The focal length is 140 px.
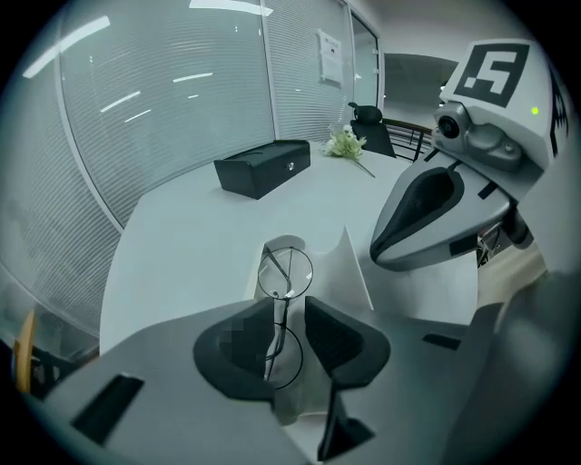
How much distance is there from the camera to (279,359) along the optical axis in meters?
0.096

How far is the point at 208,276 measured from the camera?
0.164m

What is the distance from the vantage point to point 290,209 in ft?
0.854

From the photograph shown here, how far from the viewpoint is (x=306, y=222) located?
22.9 cm

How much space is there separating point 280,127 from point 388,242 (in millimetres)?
1080

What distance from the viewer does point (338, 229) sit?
21.2 centimetres

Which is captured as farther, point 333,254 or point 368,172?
point 368,172

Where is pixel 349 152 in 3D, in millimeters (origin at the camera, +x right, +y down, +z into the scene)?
(232, -315, 476)

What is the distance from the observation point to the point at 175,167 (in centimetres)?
56.5

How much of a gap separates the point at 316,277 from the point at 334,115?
1568mm

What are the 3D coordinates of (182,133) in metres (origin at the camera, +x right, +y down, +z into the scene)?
(-0.551, -0.503, 0.501)

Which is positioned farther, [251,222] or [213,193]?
[213,193]

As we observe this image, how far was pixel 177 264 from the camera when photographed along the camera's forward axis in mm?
179

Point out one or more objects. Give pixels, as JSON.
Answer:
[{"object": "case", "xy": [351, 272]}]

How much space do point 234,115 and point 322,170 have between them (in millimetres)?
673

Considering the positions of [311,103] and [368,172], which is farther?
[311,103]

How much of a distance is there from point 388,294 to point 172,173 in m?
0.940

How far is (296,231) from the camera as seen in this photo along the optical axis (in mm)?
215
